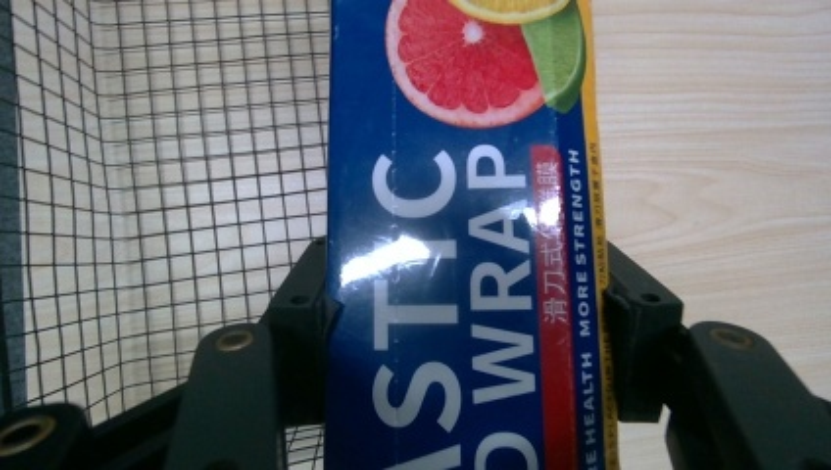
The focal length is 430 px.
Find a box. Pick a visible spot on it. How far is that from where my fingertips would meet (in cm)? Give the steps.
Where the fingertips would meet: pixel (451, 263), depth: about 11.4 cm
Box: pixel (469, 384), depth: about 7.2 cm
Forward = object depth - fingertip depth = 7.2 - 11.4 = -4.2 cm
Right of the fingertips: about 0.0 cm
Down from the fingertips: about 1.8 cm
Distance = sqrt(forward^2 + right^2 + down^2) = sqrt((-4.2)^2 + 0.0^2 + 1.8^2) = 4.6 cm
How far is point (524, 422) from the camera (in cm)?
7.2
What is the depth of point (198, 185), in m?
0.231
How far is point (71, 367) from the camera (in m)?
0.216
